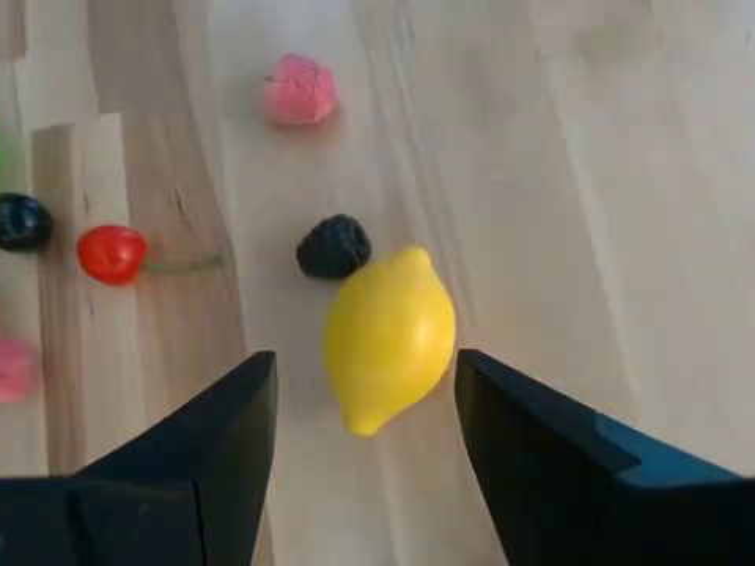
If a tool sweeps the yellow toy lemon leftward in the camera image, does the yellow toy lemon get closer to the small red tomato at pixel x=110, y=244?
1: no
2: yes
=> 2
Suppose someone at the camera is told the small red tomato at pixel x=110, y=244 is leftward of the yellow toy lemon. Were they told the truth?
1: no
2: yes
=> 2
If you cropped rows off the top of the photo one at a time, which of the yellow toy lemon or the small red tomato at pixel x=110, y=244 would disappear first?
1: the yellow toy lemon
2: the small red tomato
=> 2
